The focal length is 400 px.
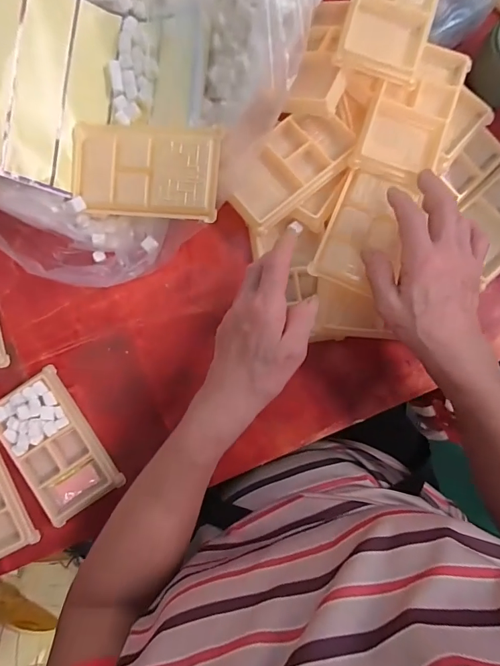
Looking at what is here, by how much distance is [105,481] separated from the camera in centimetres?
38.4

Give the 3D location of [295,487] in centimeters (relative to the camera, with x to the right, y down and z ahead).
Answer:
(4.5, 15.4, 39.7)

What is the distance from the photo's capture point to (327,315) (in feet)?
1.293

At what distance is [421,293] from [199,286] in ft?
0.697

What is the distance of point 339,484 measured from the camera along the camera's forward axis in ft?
1.280

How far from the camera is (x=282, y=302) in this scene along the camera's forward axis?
0.305 meters

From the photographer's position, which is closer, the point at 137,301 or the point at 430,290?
the point at 430,290

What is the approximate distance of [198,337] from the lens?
0.413 m

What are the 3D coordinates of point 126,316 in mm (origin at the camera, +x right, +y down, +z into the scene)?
(-125, -17, 406)

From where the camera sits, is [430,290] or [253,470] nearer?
[430,290]

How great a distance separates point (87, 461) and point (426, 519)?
0.305 m

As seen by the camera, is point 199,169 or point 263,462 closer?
point 199,169

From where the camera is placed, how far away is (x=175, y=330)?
1.348 feet

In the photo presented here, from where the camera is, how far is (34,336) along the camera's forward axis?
1.341 feet

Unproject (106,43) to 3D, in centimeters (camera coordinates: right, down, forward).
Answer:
(-13.4, -26.9, 38.2)

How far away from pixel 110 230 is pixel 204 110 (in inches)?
5.60

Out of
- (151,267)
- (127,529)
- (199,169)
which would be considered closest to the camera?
(127,529)

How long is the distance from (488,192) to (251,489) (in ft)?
1.279

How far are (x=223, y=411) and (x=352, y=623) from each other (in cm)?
14.9

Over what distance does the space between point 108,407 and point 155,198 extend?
0.208m

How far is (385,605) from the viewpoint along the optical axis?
218 millimetres

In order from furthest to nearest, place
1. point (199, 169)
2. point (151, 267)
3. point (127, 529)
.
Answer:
point (151, 267), point (199, 169), point (127, 529)

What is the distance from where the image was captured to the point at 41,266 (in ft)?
1.324
